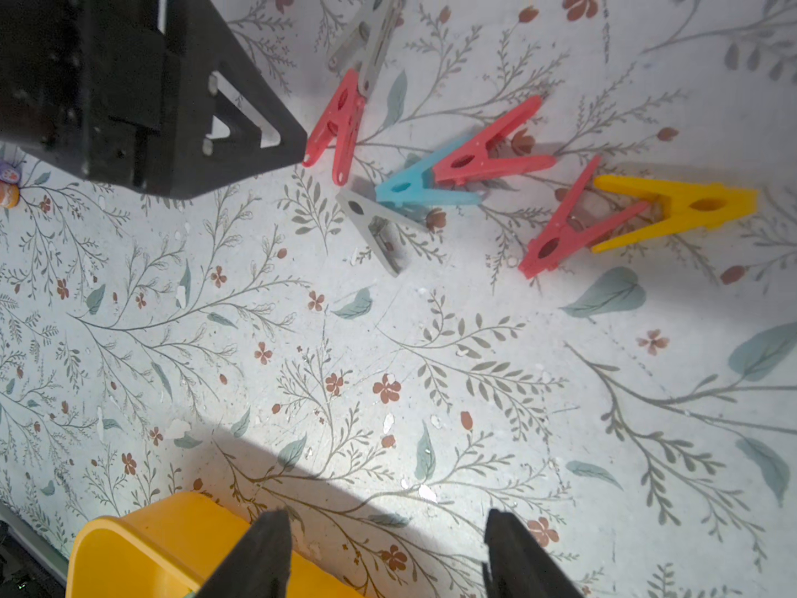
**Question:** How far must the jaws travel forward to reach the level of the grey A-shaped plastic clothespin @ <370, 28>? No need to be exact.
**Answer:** About 19 centimeters

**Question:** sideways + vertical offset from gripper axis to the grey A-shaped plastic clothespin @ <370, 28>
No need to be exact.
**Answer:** 1 centimeter left, then 13 centimeters up

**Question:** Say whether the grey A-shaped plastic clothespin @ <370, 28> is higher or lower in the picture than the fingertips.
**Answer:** Higher

